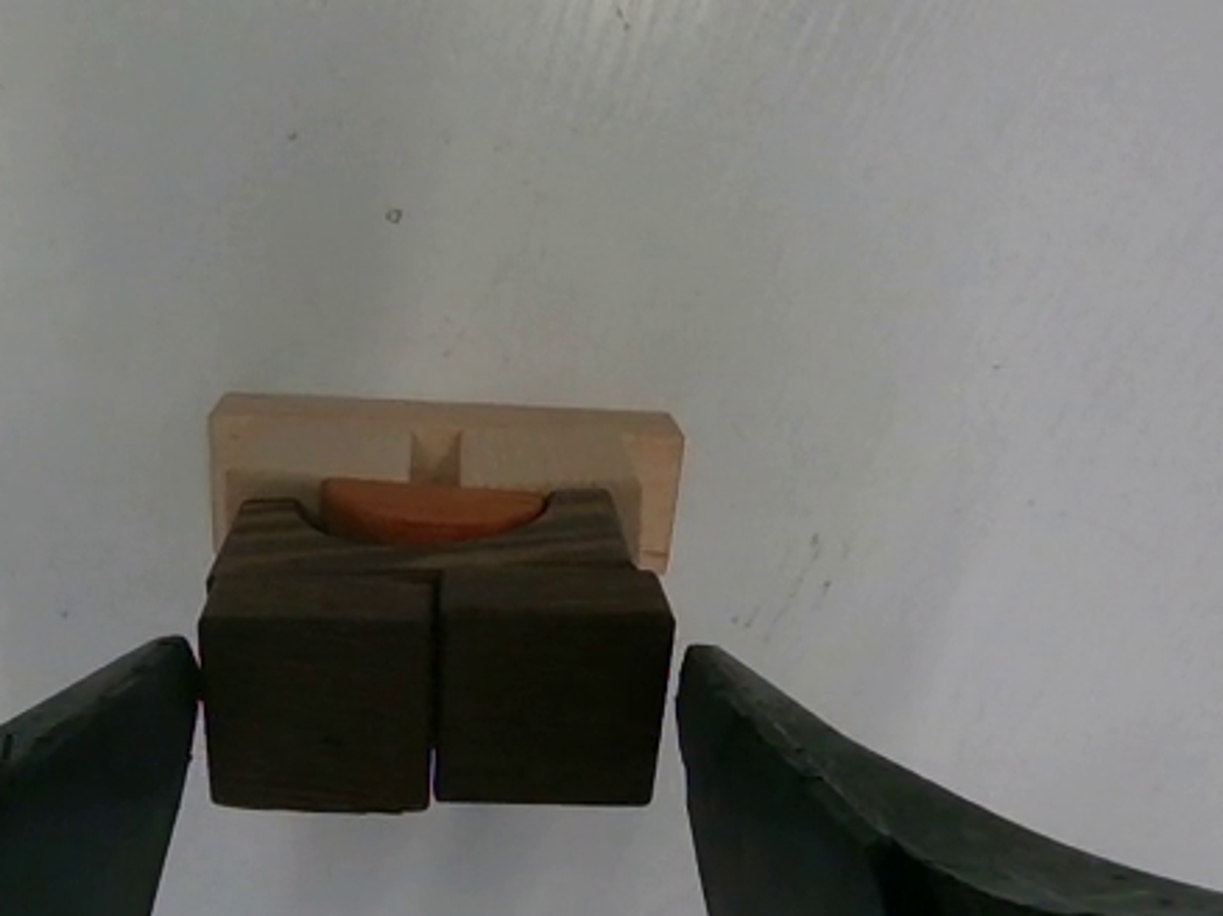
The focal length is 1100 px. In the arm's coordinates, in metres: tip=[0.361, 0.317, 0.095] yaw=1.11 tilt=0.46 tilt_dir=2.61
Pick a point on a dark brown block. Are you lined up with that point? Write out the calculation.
Dark brown block: at (551, 652)
Where the gripper would land: (432, 663)
Error right in the picture ≈ 0.015 m
Error up in the picture ≈ 0.005 m
Picture right, in the arm's axes = (cos(yaw), sin(yaw)) = (cos(1.11), sin(1.11)) = (0.445, 0.896)
Picture up, in the arm's axes = (-sin(yaw), cos(yaw)) = (-0.896, 0.445)
Move = error right · picture right + error up · picture up = 0.015 · (0.445, 0.896) + 0.005 · (-0.896, 0.445) = (0.002, 0.016) m
New position = tip + move = (0.361, 0.317) + (0.002, 0.016) = (0.363, 0.333) m
Length of the move = √(0.002² + 0.016²) = 0.016 m
Lined up (within 0.02 m)? 0.016 < 0.02, so yes
